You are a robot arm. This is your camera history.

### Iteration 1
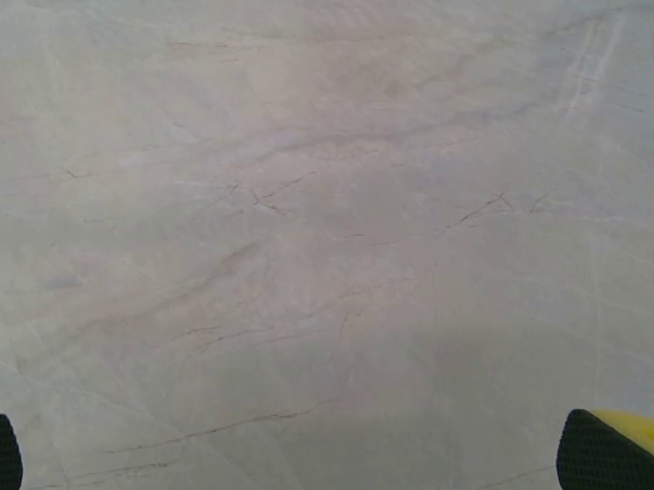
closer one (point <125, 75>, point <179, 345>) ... point <179, 345>

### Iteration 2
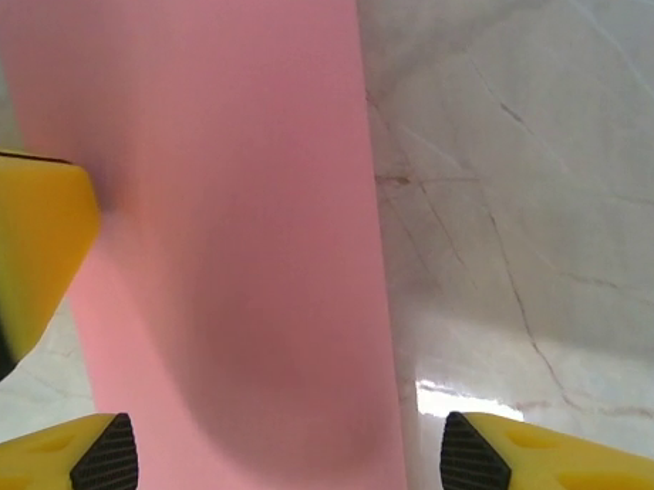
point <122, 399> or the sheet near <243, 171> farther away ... point <122, 399>
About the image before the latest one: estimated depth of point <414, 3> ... 33.3 centimeters
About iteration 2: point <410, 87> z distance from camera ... 10.9 centimeters
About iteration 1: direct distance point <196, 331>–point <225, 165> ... 8.4 centimeters
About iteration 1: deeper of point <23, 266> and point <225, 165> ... point <225, 165>
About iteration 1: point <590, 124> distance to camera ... 26.4 centimeters
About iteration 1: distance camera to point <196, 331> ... 19.3 centimeters
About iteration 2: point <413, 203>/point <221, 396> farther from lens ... point <221, 396>
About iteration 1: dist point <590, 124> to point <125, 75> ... 23.2 centimeters
